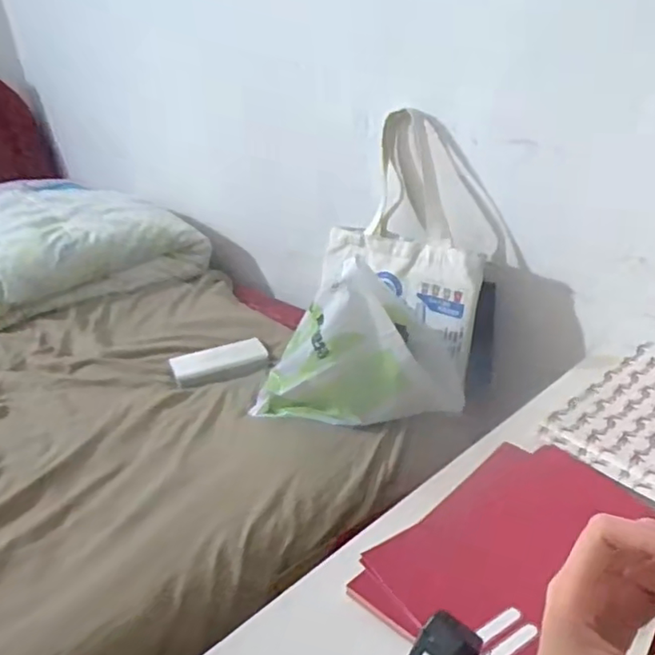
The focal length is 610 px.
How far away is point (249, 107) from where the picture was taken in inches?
62.69

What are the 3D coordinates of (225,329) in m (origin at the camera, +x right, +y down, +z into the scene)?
(-0.194, 0.007, 1.250)

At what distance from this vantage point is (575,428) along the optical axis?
0.663 meters

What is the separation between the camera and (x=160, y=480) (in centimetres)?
88.1

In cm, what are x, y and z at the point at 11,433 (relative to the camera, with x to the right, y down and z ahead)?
(-50.1, 17.5, 104.7)

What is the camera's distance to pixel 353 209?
70.86 inches

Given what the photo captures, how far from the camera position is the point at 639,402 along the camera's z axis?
69.9 centimetres

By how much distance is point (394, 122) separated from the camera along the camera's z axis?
3.626 feet

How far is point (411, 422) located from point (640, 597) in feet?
2.148

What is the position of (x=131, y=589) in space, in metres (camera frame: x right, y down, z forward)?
(-0.218, 0.299, 0.700)

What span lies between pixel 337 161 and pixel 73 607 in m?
1.407

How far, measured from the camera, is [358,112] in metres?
1.723

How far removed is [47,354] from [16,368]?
0.058 m

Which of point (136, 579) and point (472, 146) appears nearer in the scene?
point (136, 579)

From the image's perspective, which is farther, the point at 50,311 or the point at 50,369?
the point at 50,311

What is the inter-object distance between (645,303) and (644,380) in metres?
0.162

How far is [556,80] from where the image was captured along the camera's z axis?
2.833ft

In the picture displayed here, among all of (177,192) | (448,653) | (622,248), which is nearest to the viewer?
(448,653)

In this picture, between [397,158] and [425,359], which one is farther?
[397,158]

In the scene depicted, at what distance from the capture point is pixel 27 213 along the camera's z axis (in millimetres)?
1475

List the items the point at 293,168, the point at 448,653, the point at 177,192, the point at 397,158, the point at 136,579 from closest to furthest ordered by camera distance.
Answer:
1. the point at 448,653
2. the point at 136,579
3. the point at 397,158
4. the point at 177,192
5. the point at 293,168

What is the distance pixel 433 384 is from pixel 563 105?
0.449m

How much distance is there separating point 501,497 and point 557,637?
13.51 inches
